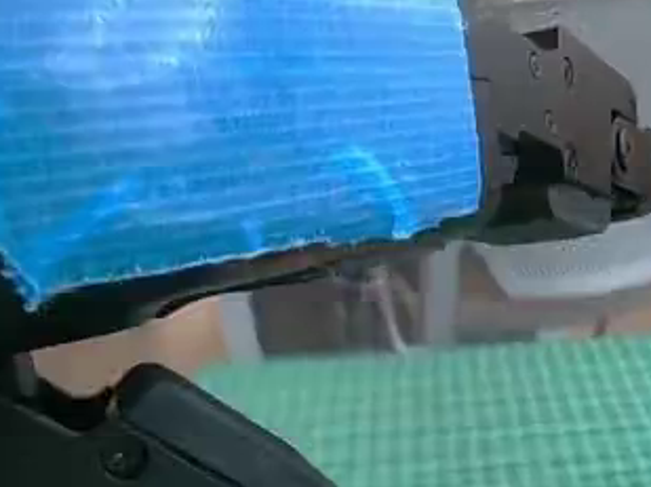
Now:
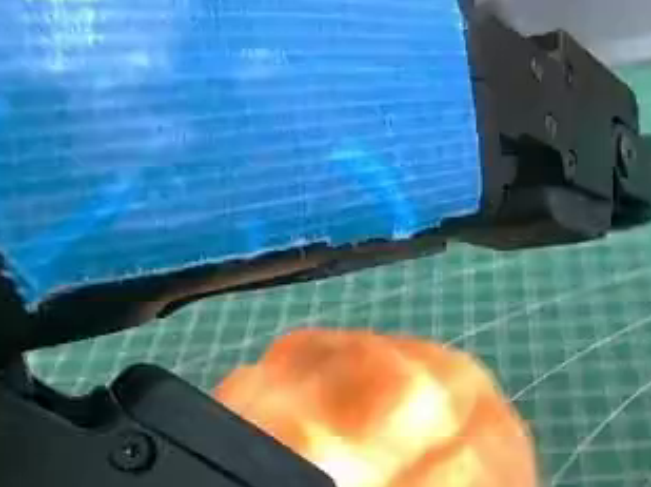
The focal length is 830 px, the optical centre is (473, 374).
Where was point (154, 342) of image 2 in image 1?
out of view
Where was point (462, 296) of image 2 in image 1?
out of view
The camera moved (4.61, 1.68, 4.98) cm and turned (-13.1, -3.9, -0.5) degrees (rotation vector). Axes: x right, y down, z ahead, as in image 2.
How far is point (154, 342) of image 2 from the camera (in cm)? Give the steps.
Match in image 1: out of view, so can't triangulate
Estimated depth: about 25.2 cm
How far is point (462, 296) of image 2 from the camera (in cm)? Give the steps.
Match in image 1: out of view, so can't triangulate
Estimated depth: about 25.5 cm
